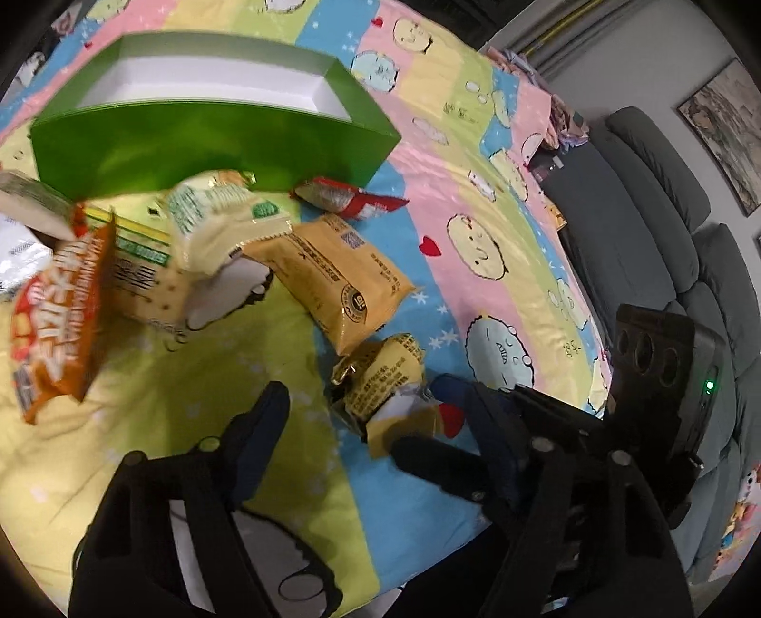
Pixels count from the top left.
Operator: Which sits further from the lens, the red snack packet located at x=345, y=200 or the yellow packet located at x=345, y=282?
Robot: I think the red snack packet.
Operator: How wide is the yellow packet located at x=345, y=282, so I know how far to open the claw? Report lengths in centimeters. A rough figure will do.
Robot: Maybe 8 centimeters.
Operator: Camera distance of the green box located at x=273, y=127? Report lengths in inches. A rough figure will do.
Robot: That's 6 inches.
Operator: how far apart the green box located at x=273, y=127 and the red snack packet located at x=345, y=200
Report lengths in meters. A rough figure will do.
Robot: It's about 0.08 meters.
